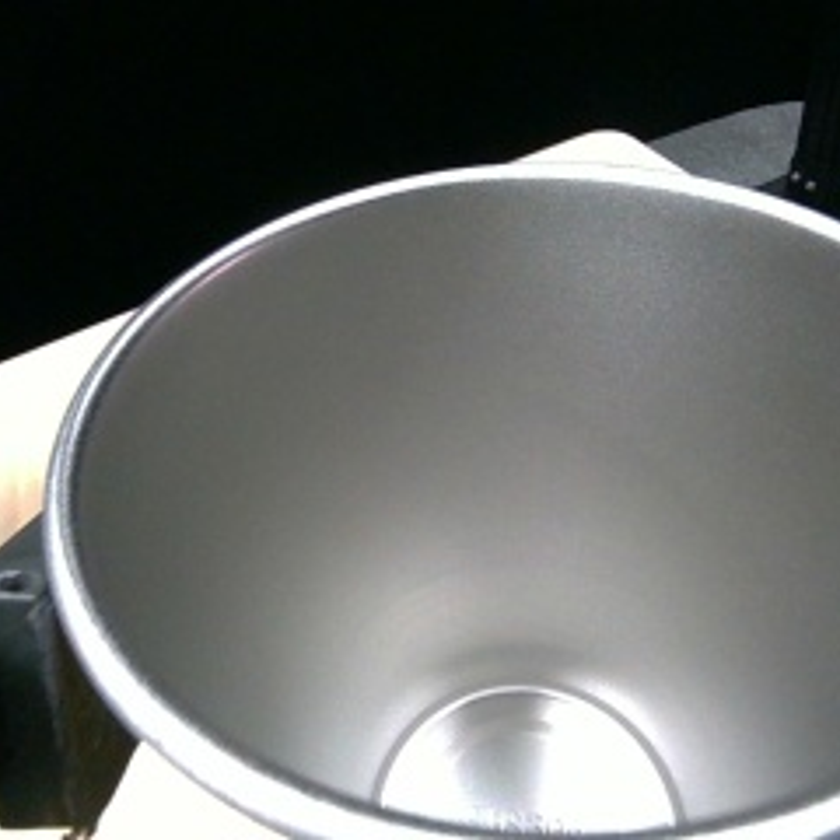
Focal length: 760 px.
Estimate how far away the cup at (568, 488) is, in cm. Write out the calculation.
Physical size ≈ 8.2 cm
Opposite edges: (568, 166), (568, 750)
Apparent size = 750 - 166 = 584 px
Distance from the camera = focal length * physical size / apparent size = 760 * 8.2 / 584 = 10.7 cm
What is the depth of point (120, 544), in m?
0.07
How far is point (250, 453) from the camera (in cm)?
9.1
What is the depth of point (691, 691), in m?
0.10
